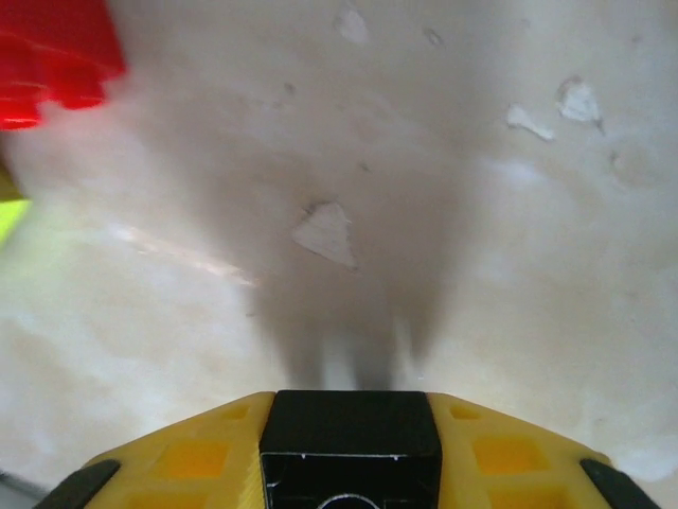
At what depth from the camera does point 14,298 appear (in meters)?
0.106

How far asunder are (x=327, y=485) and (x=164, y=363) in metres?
0.054

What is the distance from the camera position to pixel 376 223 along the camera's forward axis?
9.1 centimetres

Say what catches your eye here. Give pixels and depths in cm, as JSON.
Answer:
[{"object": "held black lego", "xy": [350, 429], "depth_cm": 7.6}]

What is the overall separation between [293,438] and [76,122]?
0.084 m

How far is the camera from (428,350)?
96 mm

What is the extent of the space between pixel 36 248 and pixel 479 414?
0.109m

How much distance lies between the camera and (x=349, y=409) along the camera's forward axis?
8.1 centimetres

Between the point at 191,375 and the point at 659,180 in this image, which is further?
the point at 191,375

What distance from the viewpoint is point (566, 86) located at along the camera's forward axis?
3.15 inches

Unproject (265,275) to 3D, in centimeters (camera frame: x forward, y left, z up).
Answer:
(9.6, 1.7, -0.4)

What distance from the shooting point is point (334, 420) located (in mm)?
78

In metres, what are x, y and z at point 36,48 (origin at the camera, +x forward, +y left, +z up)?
(0.069, 0.051, 0.035)

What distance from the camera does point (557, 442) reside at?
0.068 meters

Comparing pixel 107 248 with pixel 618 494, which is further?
pixel 107 248

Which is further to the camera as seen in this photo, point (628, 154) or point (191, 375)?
point (191, 375)

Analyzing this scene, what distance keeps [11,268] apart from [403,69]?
0.106 meters

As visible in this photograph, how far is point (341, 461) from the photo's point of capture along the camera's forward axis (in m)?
0.071
